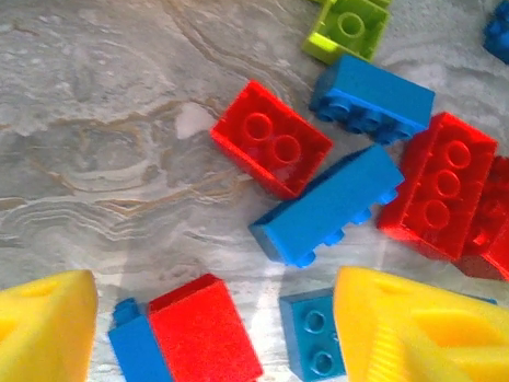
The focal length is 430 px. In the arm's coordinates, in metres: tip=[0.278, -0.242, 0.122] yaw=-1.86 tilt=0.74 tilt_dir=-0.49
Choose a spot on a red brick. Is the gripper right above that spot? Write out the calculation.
Red brick: at (204, 333)
Going straight down, the gripper lands at: (172, 272)
Error right in the image ≈ 0.010 m
Error up in the image ≈ -0.021 m
Image right, in the arm's axes = (cos(yaw), sin(yaw)) = (cos(-1.86), sin(-1.86)) = (-0.285, -0.958)
Image up, in the arm's axes = (-sin(yaw), cos(yaw)) = (0.958, -0.285)
Move = error right × image right + error up × image up = 0.010 × (-0.285, -0.958) + (-0.021) × (0.958, -0.285) = (-0.023, -0.004) m
Target = tip + move = (0.278, -0.242) + (-0.023, -0.004) = (0.255, -0.246) m
Length of the move = √((-0.023)² + (-0.004)²) = 0.023 m
Lined up (within 0.02 m)? 0.023 ≥ 0.02, so no
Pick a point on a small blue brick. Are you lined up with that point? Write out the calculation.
Small blue brick: at (311, 336)
Going straight down, the gripper lands at: (172, 272)
Error right in the image ≈ 0.058 m
Error up in the image ≈ -0.026 m
Image right, in the arm's axes = (cos(yaw), sin(yaw)) = (cos(-1.86), sin(-1.86)) = (-0.285, -0.958)
Image up, in the arm's axes = (-sin(yaw), cos(yaw)) = (0.958, -0.285)
Move = error right × image right + error up × image up = 0.058 × (-0.285, -0.958) + (-0.026) × (0.958, -0.285) = (-0.041, -0.048) m
Target = tip + move = (0.278, -0.242) + (-0.041, -0.048) = (0.237, -0.290) m
Length of the move = √((-0.041)² + (-0.048)²) = 0.063 m
Lined up (within 0.02 m)? 0.063 ≥ 0.02, so no
